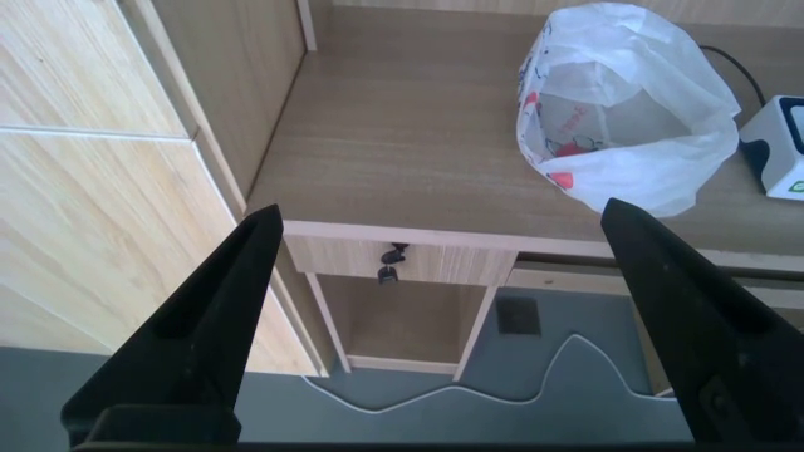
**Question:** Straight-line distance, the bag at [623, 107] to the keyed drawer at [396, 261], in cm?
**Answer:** 38.3 centimetres

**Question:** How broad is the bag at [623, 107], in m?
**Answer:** 0.250 metres

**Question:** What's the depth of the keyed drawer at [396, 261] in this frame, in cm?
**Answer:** 49.8 centimetres

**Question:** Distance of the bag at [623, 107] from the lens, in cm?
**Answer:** 56.9 centimetres

